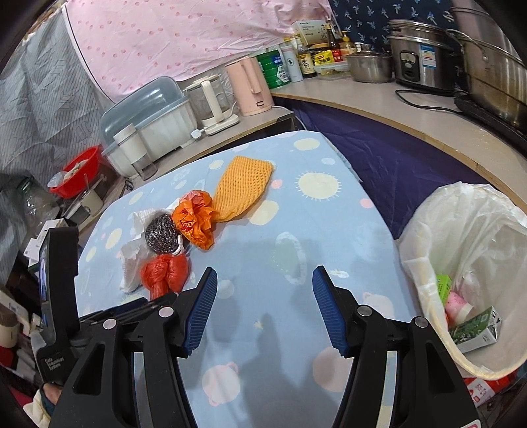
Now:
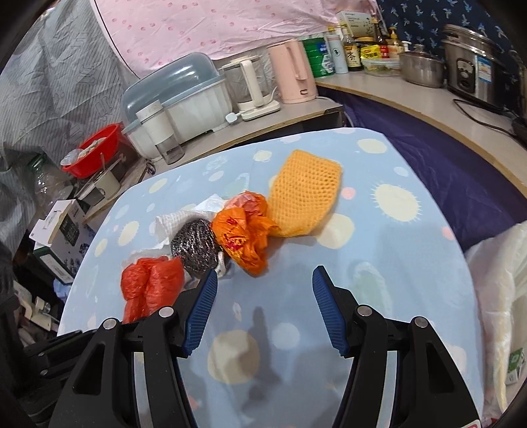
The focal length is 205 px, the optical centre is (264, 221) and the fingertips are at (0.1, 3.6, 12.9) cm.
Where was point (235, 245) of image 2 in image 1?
[187, 227]
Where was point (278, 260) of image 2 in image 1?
[221, 238]
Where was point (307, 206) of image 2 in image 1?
[242, 197]
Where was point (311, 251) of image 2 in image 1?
[244, 229]
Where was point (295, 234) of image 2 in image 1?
[231, 217]
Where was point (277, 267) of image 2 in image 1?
[219, 243]
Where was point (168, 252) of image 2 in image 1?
[143, 239]
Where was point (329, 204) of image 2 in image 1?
[258, 193]
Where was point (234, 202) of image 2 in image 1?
[184, 197]
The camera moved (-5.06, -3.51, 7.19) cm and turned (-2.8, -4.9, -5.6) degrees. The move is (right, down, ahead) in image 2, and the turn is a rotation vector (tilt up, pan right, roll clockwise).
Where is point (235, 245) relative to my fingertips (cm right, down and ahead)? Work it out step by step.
Same point in image 1: (187, 227)
Lens distortion: small
With the camera's turn undone = (187, 227) rotated by (2.8, 4.9, 5.6) degrees = (207, 210)
Parallax in y = 210 - 245 = -35 px
Pixels from centre = 210 - 221 = -11 px
Depth = (focal length * move down - pixels from centre * move ahead) / parallax = (205 * (-3.51) - (-11) * 7.19) / (-35) = (-719.55 - (-79.09)) / (-35) = -640.46 / (-35) = 18.3 cm
Right of the camera = (x - centre x) * depth / focal length = (235 - 264) * 18.3 / 205 = -2.6 cm
Down from the camera = (y - centre y) * depth / focal length = (245 - 221) * 18.3 / 205 = 2.1 cm
Offset = (right, down, depth) - fingertips = (-2.6, 2.1, 18.3) - (0.1, 3.6, 12.9) = (-2.7, -1.5, 5.4) cm
If I closed now, would that point be between the fingertips? no
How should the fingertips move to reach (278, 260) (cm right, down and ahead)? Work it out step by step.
Same point in image 1: (221, 238)
Lens distortion: small
With the camera's turn undone = (221, 238) rotated by (2.8, 4.9, 5.6) degrees = (238, 224)
Parallax in x = 238 - 278 = -40 px
Pixels from centre = 238 - 264 = -26 px
Depth = (focal length * move right - pixels from centre * move ahead) / parallax = (205 * (-5.06) - (-26) * 7.19) / (-40) = (-1037.3 - (-186.94)) / (-40) = -850.36 / (-40) = 21.3 cm
Right of the camera = (x - centre x) * depth / focal length = (278 - 264) * 21.3 / 205 = 1.5 cm
Down from the camera = (y - centre y) * depth / focal length = (260 - 221) * 21.3 / 205 = 4.1 cm
Offset = (right, down, depth) - fingertips = (1.5, 4.1, 21.3) - (0.1, 3.6, 12.9) = (1.4, 0.5, 8.4) cm
If I closed now, would that point be between the fingertips? no
